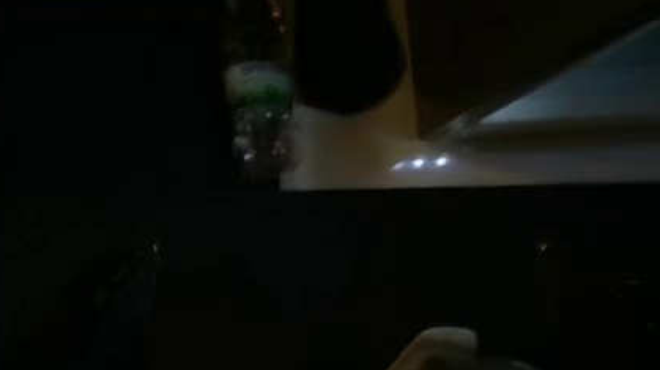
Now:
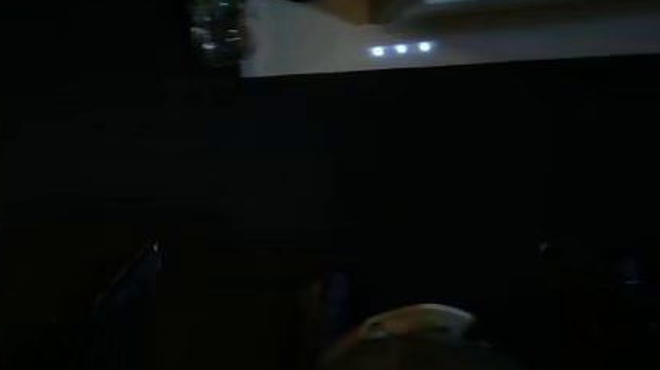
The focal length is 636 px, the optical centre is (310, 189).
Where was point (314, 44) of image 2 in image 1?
[358, 159]
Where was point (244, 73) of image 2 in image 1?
[285, 186]
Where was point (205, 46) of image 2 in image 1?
[246, 157]
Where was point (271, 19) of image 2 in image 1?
[316, 132]
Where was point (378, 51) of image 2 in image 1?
[424, 169]
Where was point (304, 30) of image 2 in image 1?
[349, 145]
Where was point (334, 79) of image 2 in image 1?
[378, 196]
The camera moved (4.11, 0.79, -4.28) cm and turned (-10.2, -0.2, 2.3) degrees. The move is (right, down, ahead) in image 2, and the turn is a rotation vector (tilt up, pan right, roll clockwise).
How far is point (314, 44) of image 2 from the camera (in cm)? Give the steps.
Same point in image 1: (358, 159)
Lens distortion: small
Corrected for the turn = (358, 159) rotated by (10.2, 0.2, -2.3) degrees = (358, 41)
Shift in x = 358 - 314 = 44 px
Pixels from centre = 358 - 310 = 48 px
Depth = (focal length × move right - pixels from centre × move ahead) / shift = (636 × 4.11 - 48 × (-4.28)) / 44 = (2613.96 - (-205.44)) / 44 = 2819.4 / 44 = 64.1 cm
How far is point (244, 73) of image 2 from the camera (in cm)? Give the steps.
Same point in image 1: (285, 186)
Lens distortion: small
Corrected for the turn = (285, 186) rotated by (10.2, 0.2, -2.3) degrees = (284, 72)
Shift in x = 284 - 244 = 40 px
Pixels from centre = 284 - 310 = -26 px
Depth = (focal length × move right - pixels from centre × move ahead) / shift = (636 × 4.11 - (-26) × (-4.28)) / 40 = (2613.96 - 111.28) / 40 = 2502.68 / 40 = 62.6 cm
